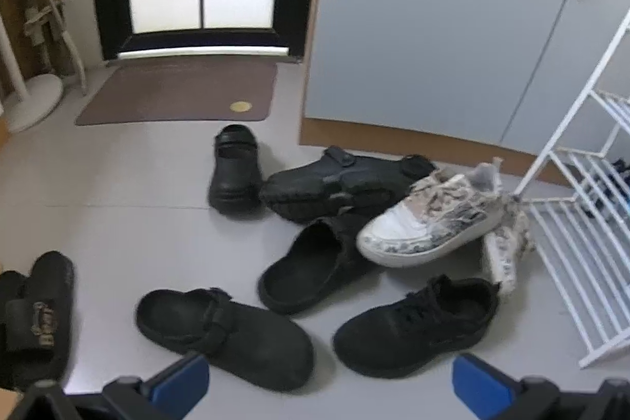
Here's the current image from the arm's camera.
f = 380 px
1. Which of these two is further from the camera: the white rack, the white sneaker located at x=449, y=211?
white rack
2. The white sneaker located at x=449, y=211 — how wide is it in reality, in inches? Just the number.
5.2
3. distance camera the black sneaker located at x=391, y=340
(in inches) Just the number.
21.9
